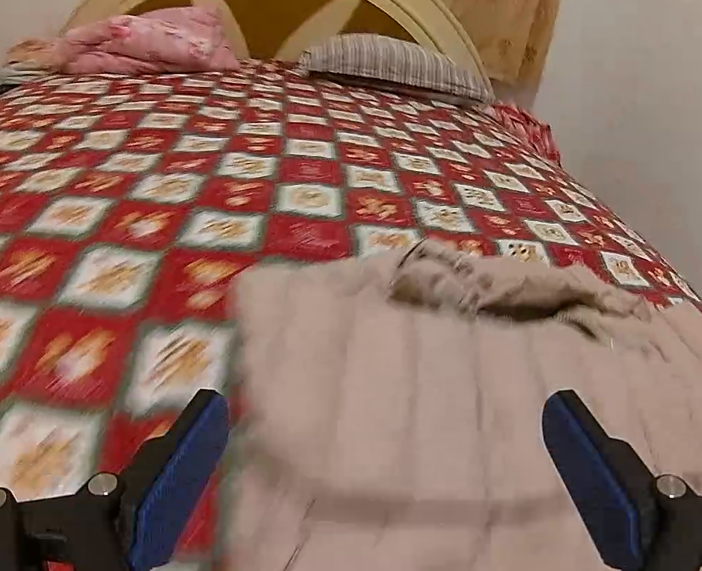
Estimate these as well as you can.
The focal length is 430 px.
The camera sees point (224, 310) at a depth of 0.348 meters.
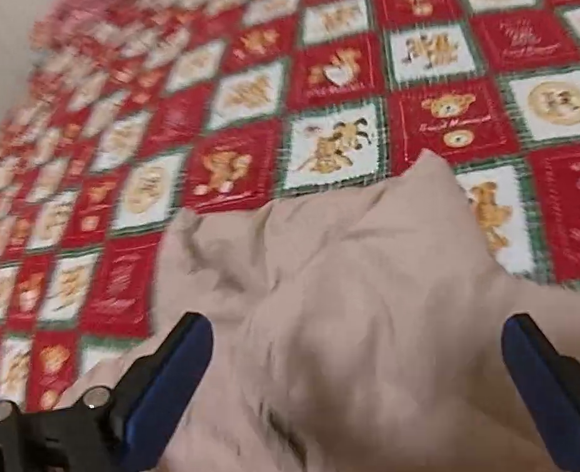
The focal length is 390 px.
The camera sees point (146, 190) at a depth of 0.356 meters.
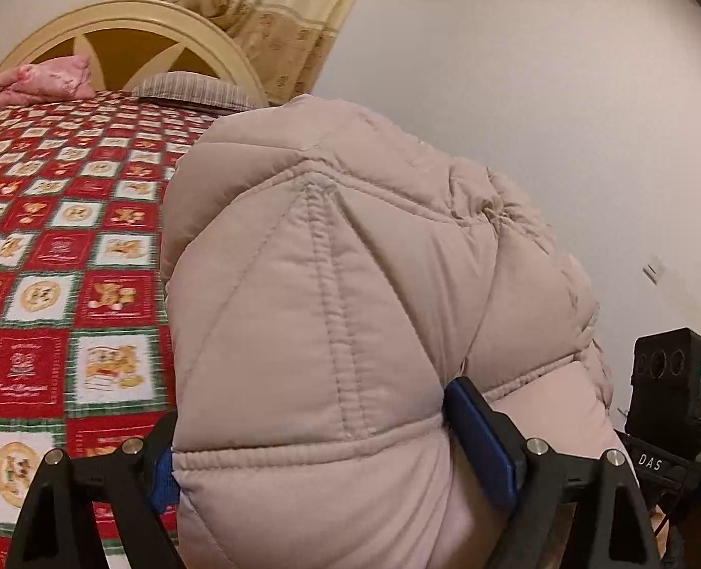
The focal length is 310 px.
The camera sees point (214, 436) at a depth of 0.071 meters.
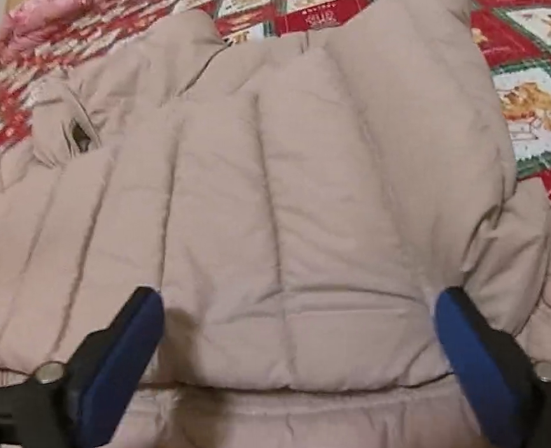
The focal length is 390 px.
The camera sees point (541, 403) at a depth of 0.061 meters.
